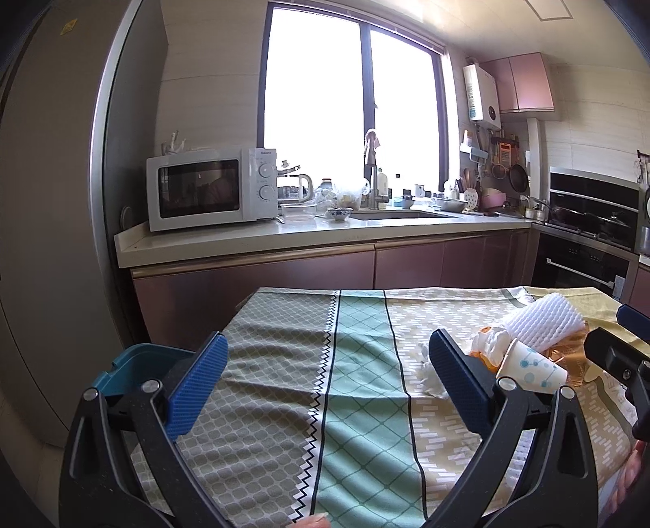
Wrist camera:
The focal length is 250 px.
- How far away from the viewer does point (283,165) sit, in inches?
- Its depth is about 43.1 in.
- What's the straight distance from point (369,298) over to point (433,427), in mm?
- It comes to 287 mm.
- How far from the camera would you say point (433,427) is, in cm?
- Point (433,427) sits about 18.4 cm away.
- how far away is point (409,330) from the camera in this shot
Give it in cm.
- Point (409,330) sits about 35.7 cm away.
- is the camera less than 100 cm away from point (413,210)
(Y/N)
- N
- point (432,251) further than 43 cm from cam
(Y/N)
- Y
